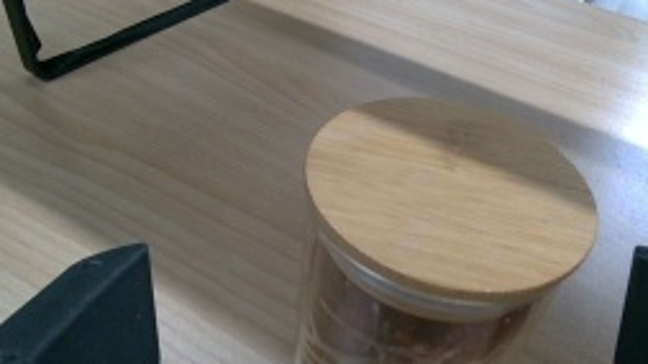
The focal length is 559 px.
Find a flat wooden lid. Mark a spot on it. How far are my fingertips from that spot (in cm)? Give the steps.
Where the fingertips would meet: pixel (381, 272), depth ≈ 11.2 cm
Flat wooden lid: pixel (454, 198), depth ≈ 12.4 cm
Forward = object depth − fingertip depth = 12.4 − 11.2 = 1.2 cm
Right of the fingertips ≈ 1.7 cm
Down from the fingertips ≈ -1.6 cm
Straight-line distance = √(forward² + right² + down²) = √(1.2² + 1.7² + (-1.6)²) = 2.6 cm
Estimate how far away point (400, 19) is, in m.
0.391
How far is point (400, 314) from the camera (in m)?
0.116
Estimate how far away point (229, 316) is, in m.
0.198
